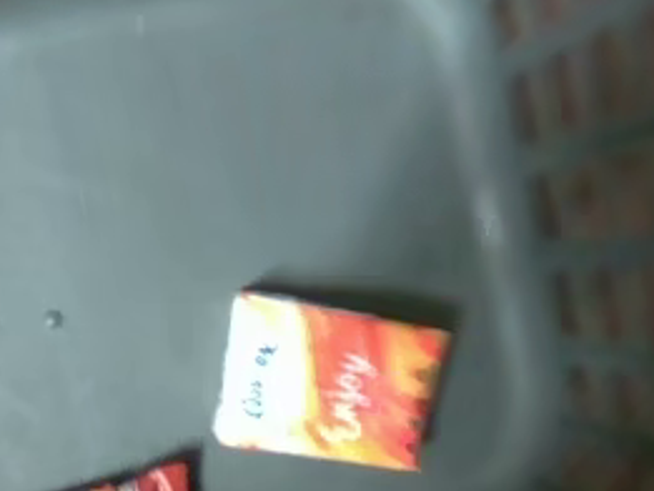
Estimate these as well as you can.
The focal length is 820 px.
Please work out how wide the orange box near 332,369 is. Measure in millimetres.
The orange box near 332,369: about 52 millimetres.
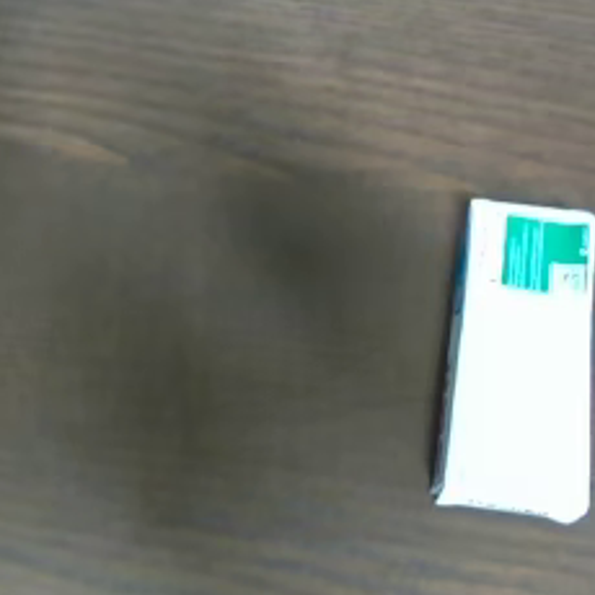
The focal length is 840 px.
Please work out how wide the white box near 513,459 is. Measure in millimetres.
The white box near 513,459: about 51 millimetres.
